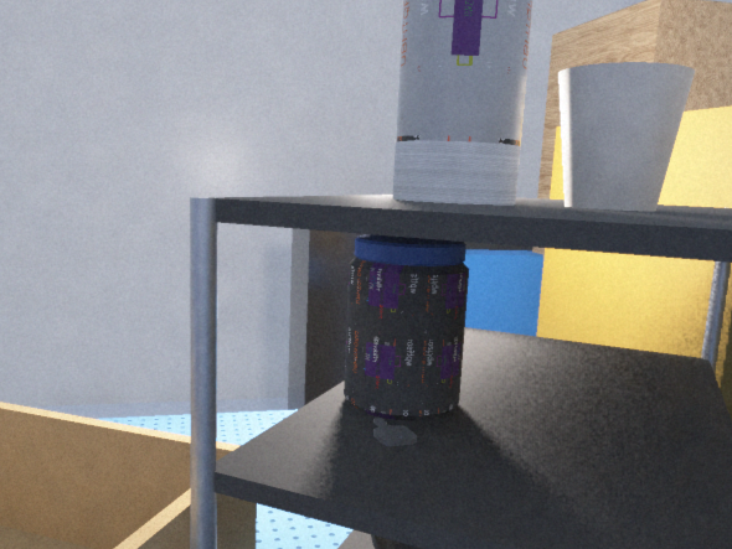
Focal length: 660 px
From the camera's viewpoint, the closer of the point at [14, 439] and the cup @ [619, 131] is the cup @ [619, 131].
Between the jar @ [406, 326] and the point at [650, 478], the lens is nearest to the point at [650, 478].
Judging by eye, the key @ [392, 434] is 43 cm from the camera.
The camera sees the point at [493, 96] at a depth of 43 cm.
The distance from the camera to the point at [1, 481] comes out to 60 cm.
